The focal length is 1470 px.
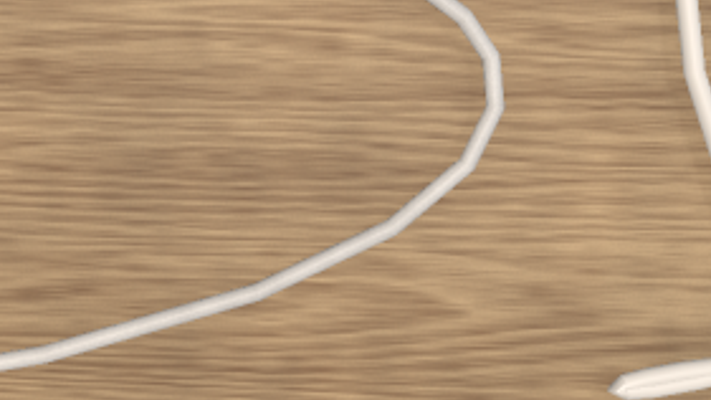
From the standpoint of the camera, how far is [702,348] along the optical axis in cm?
45.0

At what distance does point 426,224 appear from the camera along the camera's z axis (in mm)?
435

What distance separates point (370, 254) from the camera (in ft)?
1.427

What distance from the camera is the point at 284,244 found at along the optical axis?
432mm

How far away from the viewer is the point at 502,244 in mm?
438

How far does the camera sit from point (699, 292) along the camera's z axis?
447mm
